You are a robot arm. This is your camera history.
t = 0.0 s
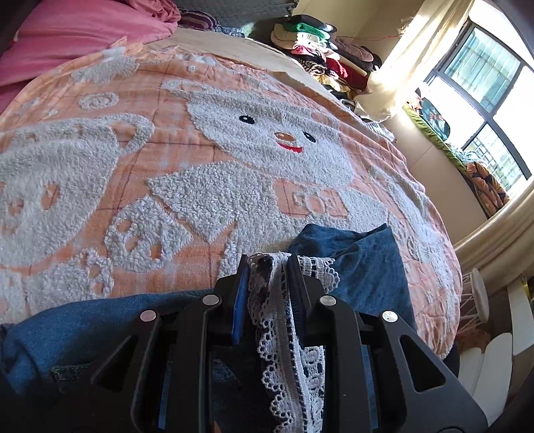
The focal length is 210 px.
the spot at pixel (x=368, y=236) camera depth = 17.7 cm
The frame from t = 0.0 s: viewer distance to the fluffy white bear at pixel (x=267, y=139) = 26.0 cm
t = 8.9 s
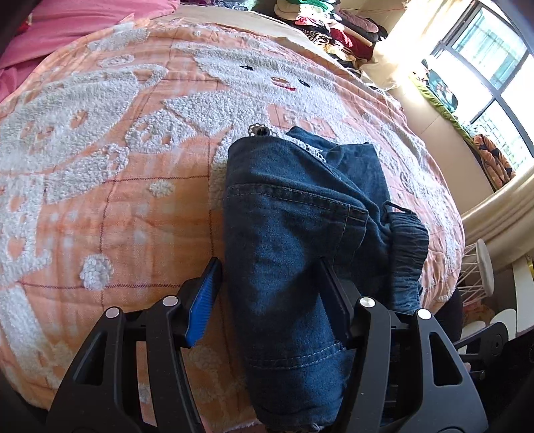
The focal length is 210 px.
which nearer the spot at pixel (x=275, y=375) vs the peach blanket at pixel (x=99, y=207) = The spot at pixel (x=275, y=375)
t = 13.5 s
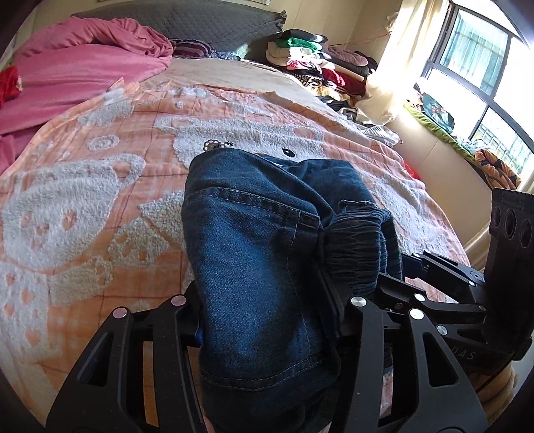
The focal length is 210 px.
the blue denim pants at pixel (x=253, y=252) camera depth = 9.9 cm
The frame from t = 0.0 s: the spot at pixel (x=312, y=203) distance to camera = 22.6 cm
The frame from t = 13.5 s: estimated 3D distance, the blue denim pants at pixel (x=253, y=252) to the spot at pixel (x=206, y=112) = 41.7 cm
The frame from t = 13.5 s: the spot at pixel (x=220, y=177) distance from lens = 11.9 cm
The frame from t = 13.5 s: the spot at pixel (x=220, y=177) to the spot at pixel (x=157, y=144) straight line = 23.5 cm
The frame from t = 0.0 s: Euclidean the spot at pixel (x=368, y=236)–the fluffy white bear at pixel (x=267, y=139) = 17.3 cm
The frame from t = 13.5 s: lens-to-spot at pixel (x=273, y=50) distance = 146.0 cm
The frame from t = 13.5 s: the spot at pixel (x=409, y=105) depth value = 136.8 cm
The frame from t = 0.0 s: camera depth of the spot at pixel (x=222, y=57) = 48.5 cm
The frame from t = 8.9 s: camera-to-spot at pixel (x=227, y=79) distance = 22.7 cm
